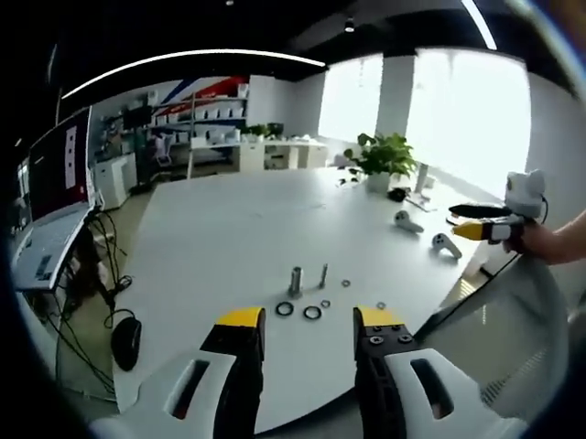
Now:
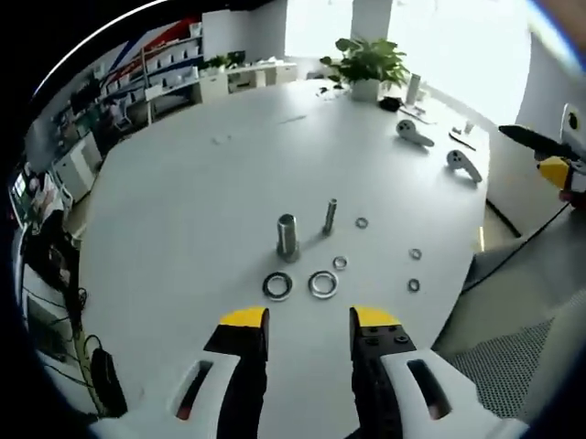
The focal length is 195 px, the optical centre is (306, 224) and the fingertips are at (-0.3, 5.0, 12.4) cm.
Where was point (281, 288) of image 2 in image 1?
[287, 311]
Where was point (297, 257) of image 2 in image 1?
[300, 296]
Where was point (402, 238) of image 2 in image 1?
[374, 295]
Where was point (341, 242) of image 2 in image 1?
[329, 293]
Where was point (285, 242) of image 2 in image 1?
[294, 284]
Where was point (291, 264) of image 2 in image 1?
[295, 299]
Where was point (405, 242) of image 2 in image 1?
[375, 298]
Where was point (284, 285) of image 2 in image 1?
[289, 309]
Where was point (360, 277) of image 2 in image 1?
[337, 313]
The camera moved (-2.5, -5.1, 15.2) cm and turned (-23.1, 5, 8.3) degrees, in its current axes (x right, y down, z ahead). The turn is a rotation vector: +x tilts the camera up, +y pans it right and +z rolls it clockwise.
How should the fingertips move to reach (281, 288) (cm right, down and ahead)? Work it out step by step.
In image 1: (287, 311)
Lens distortion: too large to triangulate
Depth by eye: about 21.5 cm
Right of the camera: about -2.9 cm
Down from the camera: about 7.5 cm
Offset = (right, down, depth) - fingertips = (-2.9, 7.5, 21.5) - (-0.3, 5.0, 12.4) = (-2.6, 2.5, 9.1) cm
If I closed now, would that point be between the fingertips? no
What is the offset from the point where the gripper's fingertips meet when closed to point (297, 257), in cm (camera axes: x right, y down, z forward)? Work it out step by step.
In image 1: (300, 296)
Lens distortion: too large to triangulate
Depth by eye: about 24.2 cm
Right of the camera = (x - centre x) * depth / focal length = (297 - 306) * 24.2 / 195 = -1.1 cm
Down from the camera = (y - centre y) * depth / focal length = (257 - 224) * 24.2 / 195 = 4.1 cm
Offset = (right, down, depth) - fingertips = (-1.1, 4.1, 24.2) - (-0.3, 5.0, 12.4) = (-0.8, -0.9, 11.8) cm
If I closed now, would that point be between the fingertips? no
